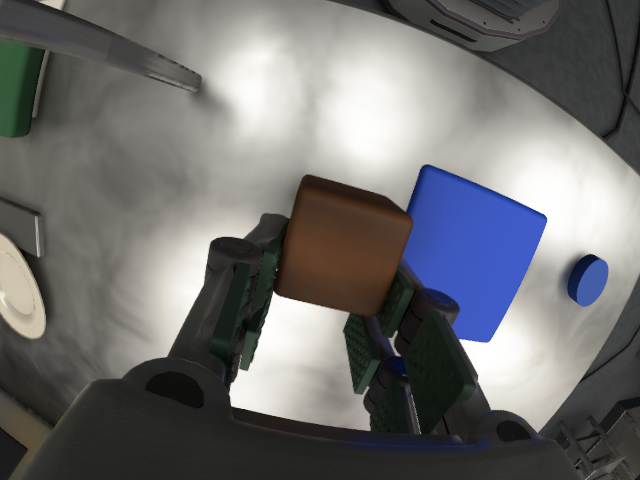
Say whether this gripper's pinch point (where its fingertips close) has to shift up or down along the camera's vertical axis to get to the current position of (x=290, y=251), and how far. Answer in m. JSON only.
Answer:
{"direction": "up", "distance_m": 0.020}

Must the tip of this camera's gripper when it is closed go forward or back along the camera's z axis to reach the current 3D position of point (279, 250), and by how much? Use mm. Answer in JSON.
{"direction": "back", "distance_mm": 26}

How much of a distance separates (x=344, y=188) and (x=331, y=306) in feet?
0.14

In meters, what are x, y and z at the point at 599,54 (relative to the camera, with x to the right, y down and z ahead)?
(1.199, -0.796, 0.736)

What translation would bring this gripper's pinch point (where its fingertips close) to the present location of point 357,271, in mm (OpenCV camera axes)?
(13, -14, -26)

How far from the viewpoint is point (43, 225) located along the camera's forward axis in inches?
6.35

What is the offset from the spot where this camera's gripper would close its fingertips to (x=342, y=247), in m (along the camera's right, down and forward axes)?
(0.007, -0.022, -0.029)

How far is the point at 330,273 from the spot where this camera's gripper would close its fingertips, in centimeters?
2.9

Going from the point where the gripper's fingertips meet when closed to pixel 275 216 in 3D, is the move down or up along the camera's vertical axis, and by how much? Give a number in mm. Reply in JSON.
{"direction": "up", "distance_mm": 34}

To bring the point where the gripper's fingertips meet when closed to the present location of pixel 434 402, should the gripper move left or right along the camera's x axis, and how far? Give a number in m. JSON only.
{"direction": "right", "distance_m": 0.027}

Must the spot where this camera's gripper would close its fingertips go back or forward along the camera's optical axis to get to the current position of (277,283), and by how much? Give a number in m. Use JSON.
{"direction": "back", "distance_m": 0.024}

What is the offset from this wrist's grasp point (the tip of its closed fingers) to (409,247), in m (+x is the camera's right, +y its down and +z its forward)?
(0.050, -0.020, 0.037)

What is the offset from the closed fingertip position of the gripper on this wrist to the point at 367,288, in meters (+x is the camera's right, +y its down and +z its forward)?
(0.016, -0.008, -0.024)

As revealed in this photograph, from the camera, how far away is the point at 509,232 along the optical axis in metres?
0.16

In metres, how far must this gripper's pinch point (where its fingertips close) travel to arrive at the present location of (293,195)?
0.06

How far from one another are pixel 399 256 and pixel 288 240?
3.7 cm

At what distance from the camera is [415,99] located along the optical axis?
14.3cm

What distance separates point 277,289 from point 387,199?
56 mm

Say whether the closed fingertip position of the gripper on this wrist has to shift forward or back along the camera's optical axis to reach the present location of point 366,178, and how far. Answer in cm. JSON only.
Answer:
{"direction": "forward", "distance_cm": 2.9}

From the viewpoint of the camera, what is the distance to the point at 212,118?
5.71 inches
